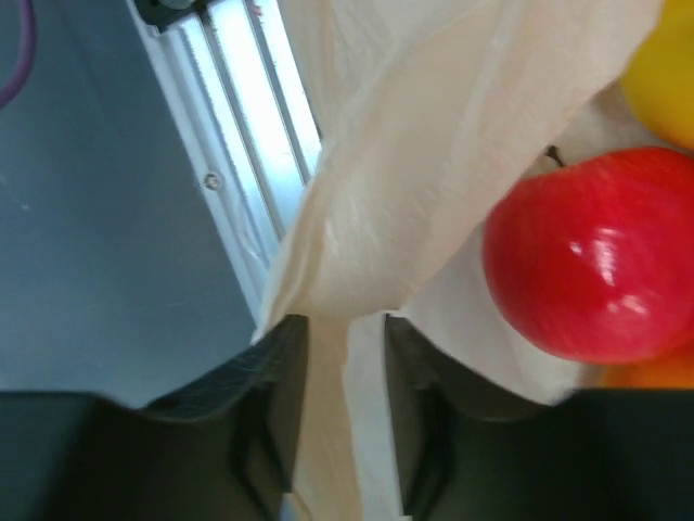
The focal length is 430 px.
To grasp the fruit, the jaws have to slide right.
